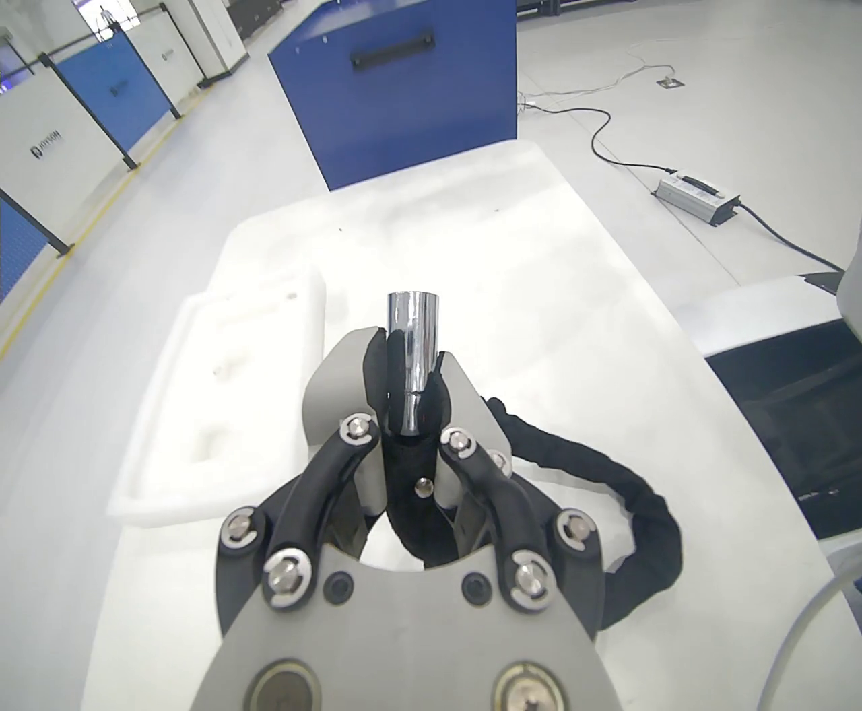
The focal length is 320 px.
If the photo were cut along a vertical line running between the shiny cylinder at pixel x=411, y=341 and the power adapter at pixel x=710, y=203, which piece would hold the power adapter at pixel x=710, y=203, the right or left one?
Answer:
right
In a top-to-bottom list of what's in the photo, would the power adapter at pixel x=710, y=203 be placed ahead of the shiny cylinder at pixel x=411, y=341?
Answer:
yes
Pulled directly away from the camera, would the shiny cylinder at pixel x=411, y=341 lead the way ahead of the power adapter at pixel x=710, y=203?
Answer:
no
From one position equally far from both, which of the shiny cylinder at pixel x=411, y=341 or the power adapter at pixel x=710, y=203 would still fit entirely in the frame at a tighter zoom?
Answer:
the shiny cylinder
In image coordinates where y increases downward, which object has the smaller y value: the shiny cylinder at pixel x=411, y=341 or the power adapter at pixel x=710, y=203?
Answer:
the power adapter
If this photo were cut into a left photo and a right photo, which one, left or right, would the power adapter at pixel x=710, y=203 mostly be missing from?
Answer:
left
